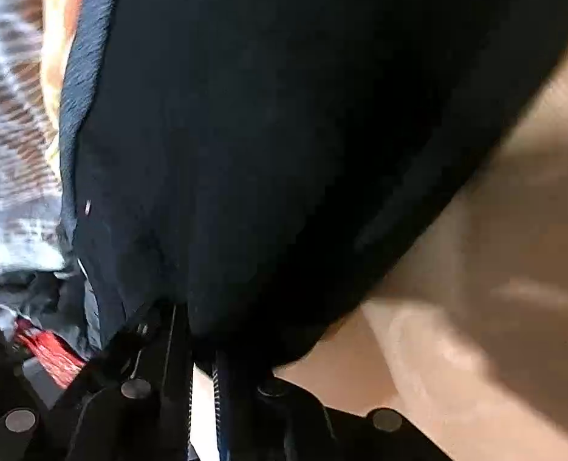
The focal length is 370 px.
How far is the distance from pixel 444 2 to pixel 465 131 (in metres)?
0.030

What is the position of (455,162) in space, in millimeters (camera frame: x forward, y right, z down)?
(88, 44, -16)

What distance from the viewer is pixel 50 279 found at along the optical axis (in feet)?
2.088

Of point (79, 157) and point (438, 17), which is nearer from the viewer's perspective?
point (438, 17)

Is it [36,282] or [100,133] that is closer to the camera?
[100,133]

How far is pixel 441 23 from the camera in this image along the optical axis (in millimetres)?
68

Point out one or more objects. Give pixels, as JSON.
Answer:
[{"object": "pants", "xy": [330, 49]}]

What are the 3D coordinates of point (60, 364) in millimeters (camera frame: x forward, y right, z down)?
(1073, -744, 478)

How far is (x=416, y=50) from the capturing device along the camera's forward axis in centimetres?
7.5

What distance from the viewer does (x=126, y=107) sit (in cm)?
15.9

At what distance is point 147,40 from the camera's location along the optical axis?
0.127 meters

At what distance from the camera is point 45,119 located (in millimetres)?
258

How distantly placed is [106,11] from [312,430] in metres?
0.173

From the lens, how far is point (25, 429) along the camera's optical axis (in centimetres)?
5.6

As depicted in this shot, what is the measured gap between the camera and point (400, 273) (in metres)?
0.121

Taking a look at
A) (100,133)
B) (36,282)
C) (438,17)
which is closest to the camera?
(438,17)

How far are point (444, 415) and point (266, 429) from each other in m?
0.089

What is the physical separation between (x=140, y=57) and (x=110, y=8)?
3.0cm
